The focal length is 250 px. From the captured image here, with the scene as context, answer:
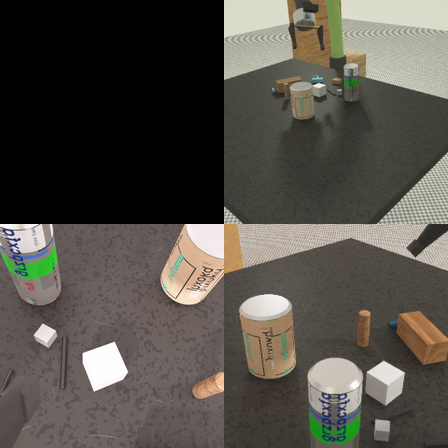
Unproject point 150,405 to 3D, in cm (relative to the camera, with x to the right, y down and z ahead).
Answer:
(4.6, 8.4, 29.7)

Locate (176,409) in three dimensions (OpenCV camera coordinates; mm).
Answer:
(78, 89, 298)

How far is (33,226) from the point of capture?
0.214 metres

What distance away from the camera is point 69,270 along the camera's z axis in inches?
14.03

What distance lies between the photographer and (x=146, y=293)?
356mm

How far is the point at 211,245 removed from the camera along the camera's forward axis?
258mm

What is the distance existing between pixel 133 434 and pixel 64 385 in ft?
0.315

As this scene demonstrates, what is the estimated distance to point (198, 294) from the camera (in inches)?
12.82

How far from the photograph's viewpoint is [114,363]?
273mm

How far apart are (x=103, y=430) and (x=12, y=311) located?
0.601 ft

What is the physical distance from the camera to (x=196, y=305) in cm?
35.8

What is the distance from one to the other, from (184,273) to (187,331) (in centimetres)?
8.4

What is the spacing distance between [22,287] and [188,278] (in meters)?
0.196

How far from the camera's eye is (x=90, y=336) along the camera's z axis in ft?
1.059

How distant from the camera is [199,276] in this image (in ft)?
0.954

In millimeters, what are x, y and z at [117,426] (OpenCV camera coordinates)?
(6, 103, 284)
